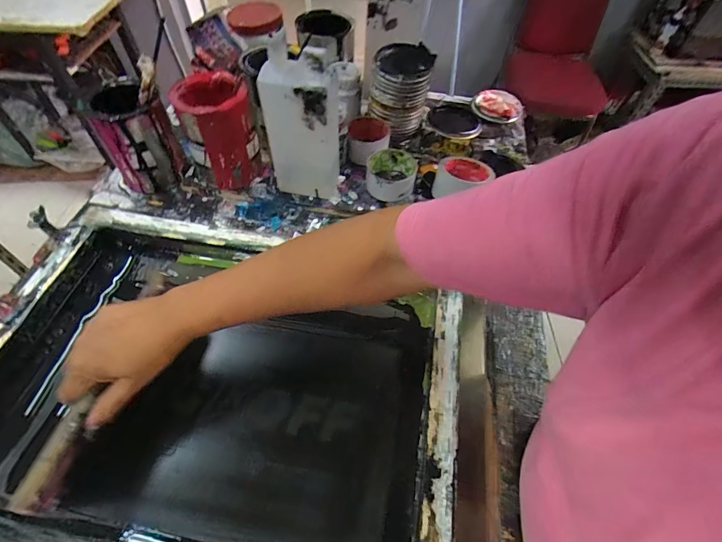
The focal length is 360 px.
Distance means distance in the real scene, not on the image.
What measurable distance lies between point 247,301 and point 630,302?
0.30 metres

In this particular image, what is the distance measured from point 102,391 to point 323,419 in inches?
8.78

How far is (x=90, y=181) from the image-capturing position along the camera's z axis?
1816 millimetres

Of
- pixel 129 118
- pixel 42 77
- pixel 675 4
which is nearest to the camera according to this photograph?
pixel 129 118

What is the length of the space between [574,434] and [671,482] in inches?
2.54

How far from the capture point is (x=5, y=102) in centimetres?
149.0

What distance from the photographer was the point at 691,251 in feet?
0.57

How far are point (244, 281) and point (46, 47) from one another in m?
1.41

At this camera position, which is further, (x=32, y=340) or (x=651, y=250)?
(x=32, y=340)

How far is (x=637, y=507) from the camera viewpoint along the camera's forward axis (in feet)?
0.69

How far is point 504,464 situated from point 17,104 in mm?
2147

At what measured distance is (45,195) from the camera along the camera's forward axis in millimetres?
1845

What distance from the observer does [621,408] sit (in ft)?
0.73

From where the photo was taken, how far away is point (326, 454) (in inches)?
15.68

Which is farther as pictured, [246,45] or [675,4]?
[675,4]

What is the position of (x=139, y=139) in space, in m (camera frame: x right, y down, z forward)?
(-0.337, -0.200, 0.551)

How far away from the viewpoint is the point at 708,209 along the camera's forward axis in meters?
0.17

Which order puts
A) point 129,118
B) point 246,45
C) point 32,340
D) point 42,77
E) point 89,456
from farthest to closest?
point 42,77
point 246,45
point 129,118
point 32,340
point 89,456

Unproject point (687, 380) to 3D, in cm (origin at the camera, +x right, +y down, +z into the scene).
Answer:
(16.7, 5.6, 18.7)

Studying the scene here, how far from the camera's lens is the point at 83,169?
1579 millimetres

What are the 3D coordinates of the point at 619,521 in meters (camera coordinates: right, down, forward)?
(0.154, 0.149, 0.218)
